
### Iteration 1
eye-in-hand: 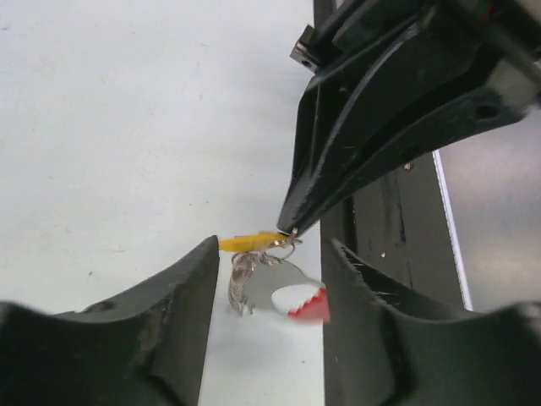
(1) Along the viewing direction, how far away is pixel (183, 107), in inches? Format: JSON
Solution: {"result_in": 17.9}
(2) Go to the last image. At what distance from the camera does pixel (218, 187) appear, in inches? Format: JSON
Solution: {"result_in": 16.0}
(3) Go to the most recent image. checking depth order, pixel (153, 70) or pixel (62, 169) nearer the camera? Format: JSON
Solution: {"result": "pixel (62, 169)"}

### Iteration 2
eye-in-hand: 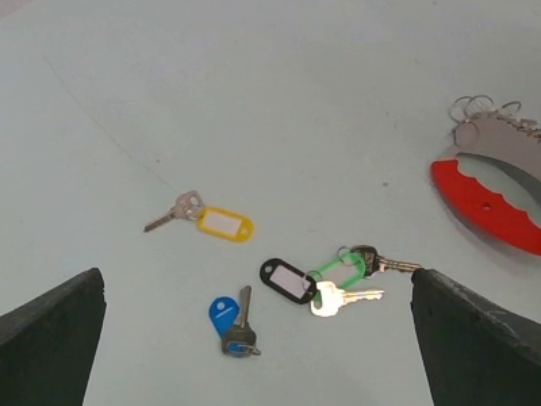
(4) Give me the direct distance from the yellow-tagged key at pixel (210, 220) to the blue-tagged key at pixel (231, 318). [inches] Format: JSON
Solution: {"result_in": 3.4}
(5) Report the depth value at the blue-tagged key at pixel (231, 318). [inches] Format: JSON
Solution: {"result_in": 15.0}
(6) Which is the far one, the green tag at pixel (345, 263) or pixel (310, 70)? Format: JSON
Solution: {"result": "pixel (310, 70)"}
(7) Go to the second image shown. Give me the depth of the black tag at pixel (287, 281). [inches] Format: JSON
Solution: {"result_in": 15.2}
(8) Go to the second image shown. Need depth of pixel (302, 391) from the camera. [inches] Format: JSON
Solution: {"result_in": 13.8}
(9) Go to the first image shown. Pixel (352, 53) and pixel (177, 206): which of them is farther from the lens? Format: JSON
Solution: {"result": "pixel (177, 206)"}
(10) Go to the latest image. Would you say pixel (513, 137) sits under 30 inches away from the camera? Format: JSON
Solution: {"result": true}
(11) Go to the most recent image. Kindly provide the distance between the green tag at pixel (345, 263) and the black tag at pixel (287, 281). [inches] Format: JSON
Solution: {"result_in": 1.8}
